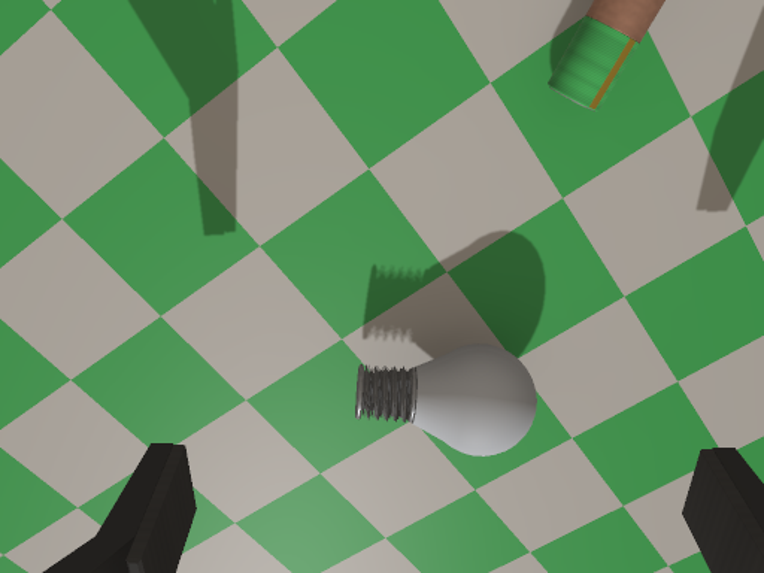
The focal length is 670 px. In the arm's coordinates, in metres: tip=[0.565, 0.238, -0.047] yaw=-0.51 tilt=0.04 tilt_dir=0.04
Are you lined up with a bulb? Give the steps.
Bulb: pixel (455, 397)
Going straight down, the gripper lands at: (432, 423)
Offset right in the picture: about 0.004 m
Offset up in the picture: about 0.007 m
Picture right, in the arm's axes = (cos(yaw), sin(yaw)) = (cos(-0.51), sin(-0.51)) = (0.873, -0.488)
Picture up, in the arm's axes = (-sin(yaw), cos(yaw)) = (0.488, 0.873)
Move = offset right * picture right + offset up * picture up = 0.004 * (0.873, -0.488) + 0.007 * (0.488, 0.873) = (0.007, 0.004) m
Goal = tip + move = (0.565, 0.238) + (0.007, 0.004) = (0.572, 0.242) m
Distance to move = sqrt(0.007^2 + 0.004^2) = 0.008 m
Lined up (within 0.02 m)? 0.008 < 0.02, so yes
